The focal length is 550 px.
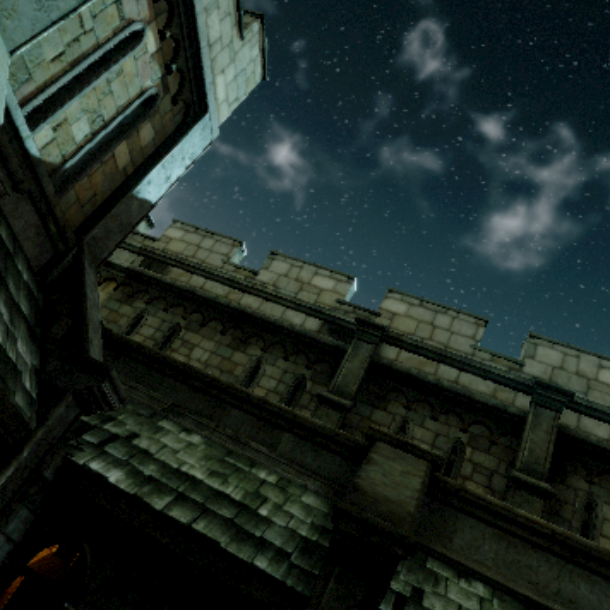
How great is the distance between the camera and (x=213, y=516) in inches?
223

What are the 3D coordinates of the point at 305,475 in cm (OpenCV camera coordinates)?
(-4, 215, 710)

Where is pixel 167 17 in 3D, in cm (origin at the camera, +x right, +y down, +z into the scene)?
(-200, -412, 754)

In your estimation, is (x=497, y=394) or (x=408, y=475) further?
(x=497, y=394)

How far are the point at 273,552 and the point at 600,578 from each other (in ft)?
12.3

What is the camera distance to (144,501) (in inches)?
217

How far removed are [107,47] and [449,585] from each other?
24.2ft

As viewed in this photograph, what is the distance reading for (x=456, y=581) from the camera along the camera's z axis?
627 centimetres

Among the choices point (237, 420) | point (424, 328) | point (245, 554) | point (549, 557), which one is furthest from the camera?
point (424, 328)

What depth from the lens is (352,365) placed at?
464 inches

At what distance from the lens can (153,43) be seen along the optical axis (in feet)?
24.4

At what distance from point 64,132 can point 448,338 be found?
29.1 feet

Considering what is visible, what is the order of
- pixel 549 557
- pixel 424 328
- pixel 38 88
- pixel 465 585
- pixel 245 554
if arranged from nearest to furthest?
1. pixel 245 554
2. pixel 38 88
3. pixel 465 585
4. pixel 549 557
5. pixel 424 328

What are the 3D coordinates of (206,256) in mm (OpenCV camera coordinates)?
(-2583, -1253, 13804)

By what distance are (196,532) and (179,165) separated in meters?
5.68

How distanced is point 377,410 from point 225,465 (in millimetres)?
5372

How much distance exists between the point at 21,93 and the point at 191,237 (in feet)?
28.4

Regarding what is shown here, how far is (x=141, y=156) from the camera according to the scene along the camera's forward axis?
8.04 m

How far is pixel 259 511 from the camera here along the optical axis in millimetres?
6019

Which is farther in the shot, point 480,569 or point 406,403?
point 406,403

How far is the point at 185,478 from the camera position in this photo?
612cm

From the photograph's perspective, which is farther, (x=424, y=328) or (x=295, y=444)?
(x=424, y=328)

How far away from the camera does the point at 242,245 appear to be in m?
14.2
